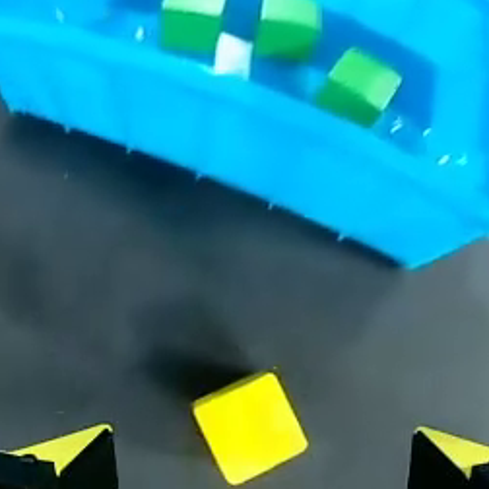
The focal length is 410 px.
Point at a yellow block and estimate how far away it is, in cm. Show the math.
Position in the image: (249, 425)
Edges: (209, 447), (289, 407)
Size in pixels = sqrt((289 - 209)**2 + (447 - 407)**2) = 89 px
True size ~ 3.0 cm
Distance = focal length * true size / size in pixels = 410 * 3.0 / 89 = 13.8 cm
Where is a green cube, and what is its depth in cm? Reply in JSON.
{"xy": [361, 86], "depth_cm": 16.8}
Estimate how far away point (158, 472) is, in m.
0.150
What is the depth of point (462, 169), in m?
0.163
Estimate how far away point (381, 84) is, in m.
0.171
